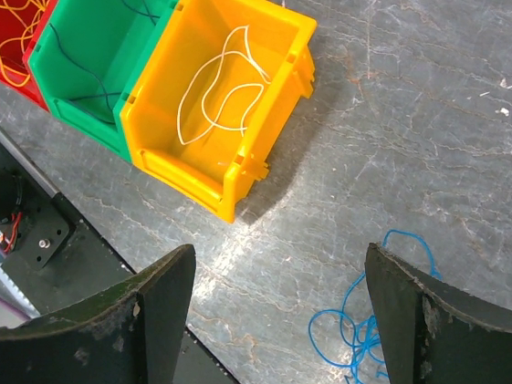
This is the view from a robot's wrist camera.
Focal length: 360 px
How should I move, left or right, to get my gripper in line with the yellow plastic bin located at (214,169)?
Left.
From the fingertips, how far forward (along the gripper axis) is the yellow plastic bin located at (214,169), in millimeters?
182 mm.
